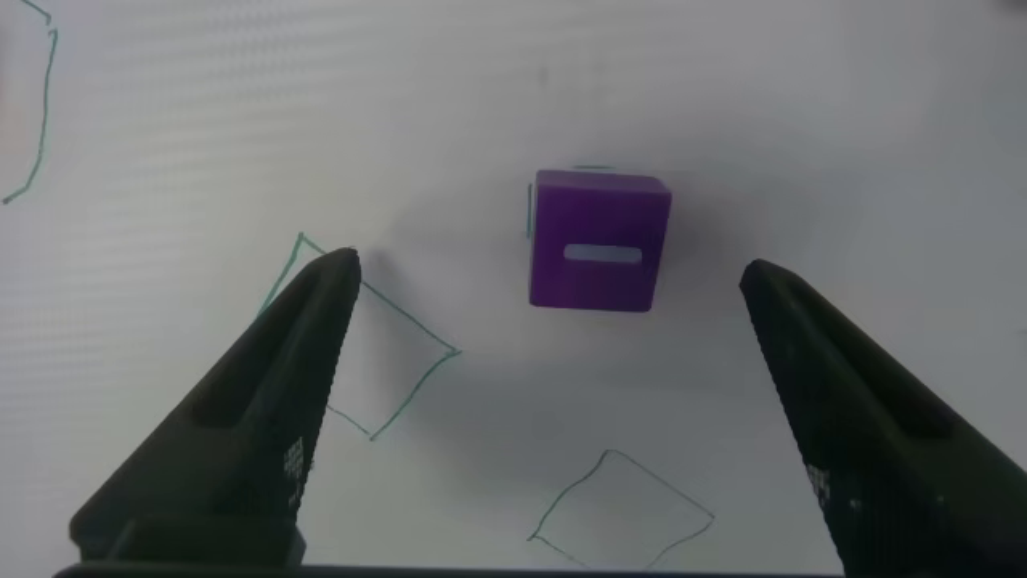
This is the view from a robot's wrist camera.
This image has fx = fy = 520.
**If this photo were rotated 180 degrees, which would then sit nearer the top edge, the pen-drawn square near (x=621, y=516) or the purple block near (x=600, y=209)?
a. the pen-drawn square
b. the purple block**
a

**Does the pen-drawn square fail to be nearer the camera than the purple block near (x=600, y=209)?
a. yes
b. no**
a

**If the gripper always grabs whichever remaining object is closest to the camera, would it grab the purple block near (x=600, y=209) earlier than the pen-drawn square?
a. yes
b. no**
a

